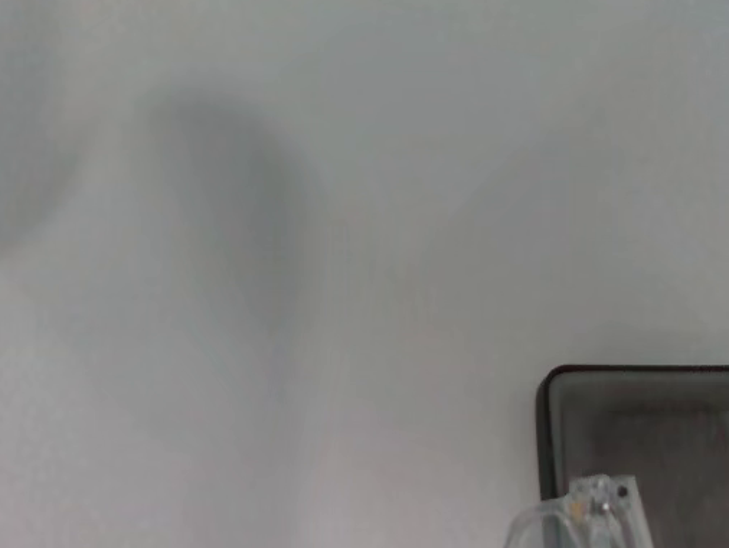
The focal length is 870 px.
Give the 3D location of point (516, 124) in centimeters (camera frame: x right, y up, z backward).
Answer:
(5.4, 5.3, -31.0)

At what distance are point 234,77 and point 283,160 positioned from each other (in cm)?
3.6

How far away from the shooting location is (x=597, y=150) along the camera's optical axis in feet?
1.01

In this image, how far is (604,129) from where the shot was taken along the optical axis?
1.020 feet

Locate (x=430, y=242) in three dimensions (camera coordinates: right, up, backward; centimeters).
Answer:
(2.2, 1.0, -29.4)

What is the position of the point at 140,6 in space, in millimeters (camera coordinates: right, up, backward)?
(-80, 96, -317)

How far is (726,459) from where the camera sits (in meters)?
0.27

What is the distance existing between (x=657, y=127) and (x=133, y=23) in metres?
0.19

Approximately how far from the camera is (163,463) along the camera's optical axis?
0.871ft

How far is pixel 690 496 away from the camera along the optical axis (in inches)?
10.61

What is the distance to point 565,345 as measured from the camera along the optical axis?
0.933 ft

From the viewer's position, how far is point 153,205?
0.29 meters

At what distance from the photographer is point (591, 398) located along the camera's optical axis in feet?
0.90

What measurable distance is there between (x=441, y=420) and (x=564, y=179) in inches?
3.75

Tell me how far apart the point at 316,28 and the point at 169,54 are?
0.174 feet

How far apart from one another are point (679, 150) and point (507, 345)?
0.313ft

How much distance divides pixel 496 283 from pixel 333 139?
7.5 centimetres

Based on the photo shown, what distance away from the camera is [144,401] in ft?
0.89
